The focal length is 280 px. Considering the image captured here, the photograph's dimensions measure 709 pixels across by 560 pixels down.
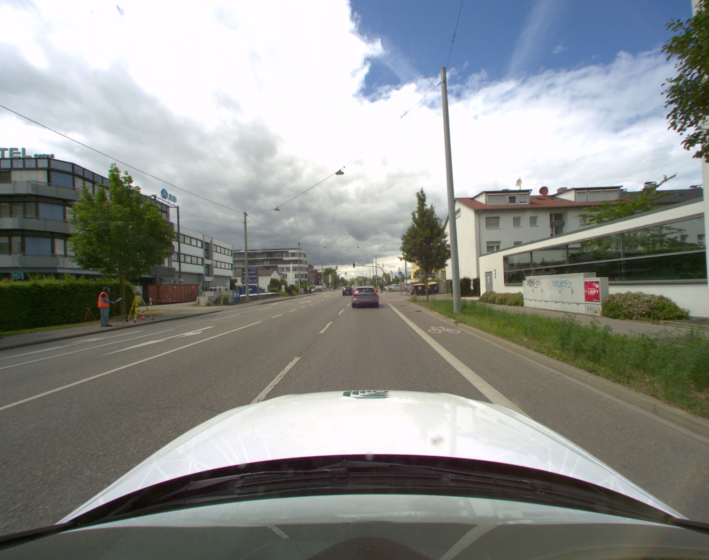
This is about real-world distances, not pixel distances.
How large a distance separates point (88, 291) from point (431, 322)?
1881 centimetres

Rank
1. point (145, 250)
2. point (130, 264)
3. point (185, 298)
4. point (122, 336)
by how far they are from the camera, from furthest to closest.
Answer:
point (185, 298), point (130, 264), point (145, 250), point (122, 336)

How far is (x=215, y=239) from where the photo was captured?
2541 inches

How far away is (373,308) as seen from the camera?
695 inches

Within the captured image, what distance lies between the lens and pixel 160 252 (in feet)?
60.3

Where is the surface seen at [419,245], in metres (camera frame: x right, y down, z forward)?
(4.78, -2.49, 20.23)

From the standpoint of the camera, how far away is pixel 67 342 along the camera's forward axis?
914 centimetres

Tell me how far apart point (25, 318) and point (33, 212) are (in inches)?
968

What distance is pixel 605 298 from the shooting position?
9.92 m

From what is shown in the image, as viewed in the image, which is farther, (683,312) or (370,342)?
(683,312)

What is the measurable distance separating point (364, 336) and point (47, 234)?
3744 cm

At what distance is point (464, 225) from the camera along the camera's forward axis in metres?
33.8

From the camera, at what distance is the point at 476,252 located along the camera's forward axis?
100 feet

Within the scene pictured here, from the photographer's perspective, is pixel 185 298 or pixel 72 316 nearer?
pixel 72 316

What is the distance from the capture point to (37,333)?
1103 centimetres

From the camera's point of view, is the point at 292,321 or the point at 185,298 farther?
the point at 185,298

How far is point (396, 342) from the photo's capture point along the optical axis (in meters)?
7.16

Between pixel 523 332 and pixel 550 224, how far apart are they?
29.8m

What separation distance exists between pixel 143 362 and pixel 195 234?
5843 cm

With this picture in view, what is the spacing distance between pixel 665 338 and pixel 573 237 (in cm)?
1137

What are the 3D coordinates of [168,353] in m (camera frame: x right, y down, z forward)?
(-4.14, 1.62, 6.37)

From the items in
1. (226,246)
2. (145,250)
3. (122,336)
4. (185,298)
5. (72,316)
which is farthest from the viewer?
(226,246)

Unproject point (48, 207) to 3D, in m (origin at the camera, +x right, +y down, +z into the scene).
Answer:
(-31.12, -7.32, 29.71)
